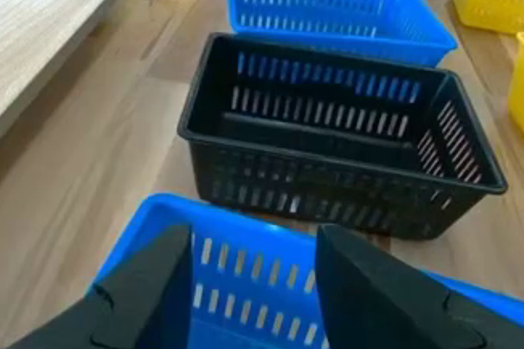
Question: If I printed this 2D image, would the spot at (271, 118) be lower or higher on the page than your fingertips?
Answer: Higher.

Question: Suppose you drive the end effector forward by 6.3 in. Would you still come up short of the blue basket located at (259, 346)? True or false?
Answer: False.

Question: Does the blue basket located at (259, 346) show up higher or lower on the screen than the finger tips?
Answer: Lower.

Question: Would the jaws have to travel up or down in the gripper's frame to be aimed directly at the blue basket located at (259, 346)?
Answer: Down.

